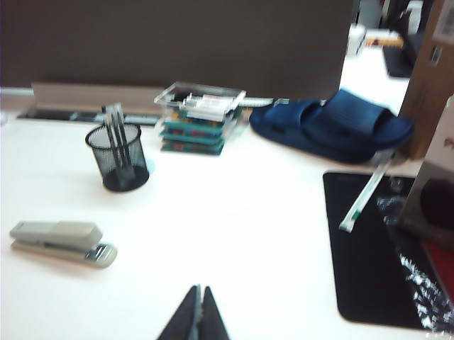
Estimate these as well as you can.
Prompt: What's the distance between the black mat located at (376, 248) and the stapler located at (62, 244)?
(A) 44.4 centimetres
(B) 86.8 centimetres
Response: A

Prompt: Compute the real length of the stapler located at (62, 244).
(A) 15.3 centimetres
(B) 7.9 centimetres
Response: A

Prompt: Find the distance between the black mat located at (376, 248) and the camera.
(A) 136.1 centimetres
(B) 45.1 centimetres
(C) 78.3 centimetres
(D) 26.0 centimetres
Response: B

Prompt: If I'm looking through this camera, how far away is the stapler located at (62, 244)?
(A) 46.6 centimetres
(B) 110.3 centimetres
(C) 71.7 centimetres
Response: A

